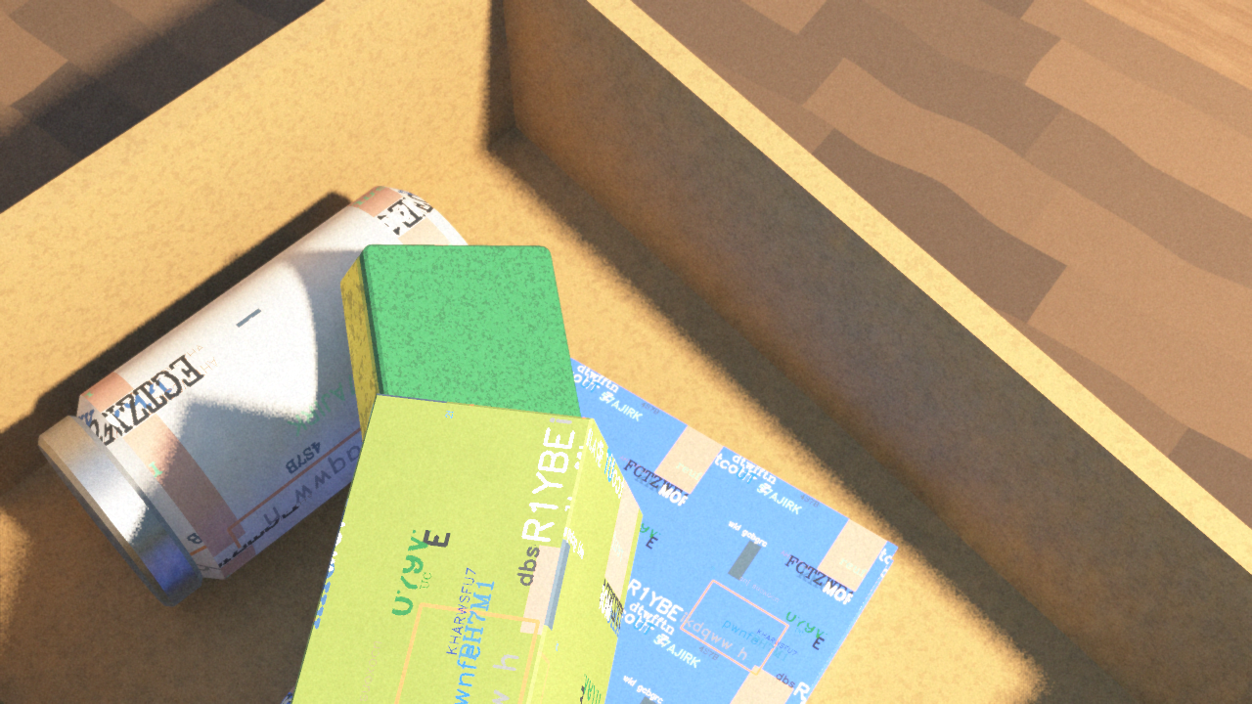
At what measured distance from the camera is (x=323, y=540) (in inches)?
23.72

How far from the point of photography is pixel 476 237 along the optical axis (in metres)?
0.663

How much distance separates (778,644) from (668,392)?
0.107 meters

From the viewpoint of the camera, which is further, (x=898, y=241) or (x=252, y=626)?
(x=252, y=626)

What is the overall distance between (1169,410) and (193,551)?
34.7 centimetres

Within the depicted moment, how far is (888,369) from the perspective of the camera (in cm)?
56.3

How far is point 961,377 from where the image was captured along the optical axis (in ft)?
1.733

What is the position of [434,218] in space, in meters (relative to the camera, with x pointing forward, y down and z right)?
(0.578, -0.045, -0.064)

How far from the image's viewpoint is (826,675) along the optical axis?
0.577 meters

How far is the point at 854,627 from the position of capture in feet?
1.921

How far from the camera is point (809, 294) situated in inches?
22.64

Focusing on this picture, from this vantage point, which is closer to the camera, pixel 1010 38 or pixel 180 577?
pixel 180 577

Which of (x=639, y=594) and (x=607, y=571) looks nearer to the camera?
(x=607, y=571)

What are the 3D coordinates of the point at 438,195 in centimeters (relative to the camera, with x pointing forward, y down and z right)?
(67.2, -6.1, -7.3)

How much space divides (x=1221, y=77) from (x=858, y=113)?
0.489 feet

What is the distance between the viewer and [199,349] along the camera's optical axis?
1.816 ft

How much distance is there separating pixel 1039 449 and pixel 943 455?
57mm
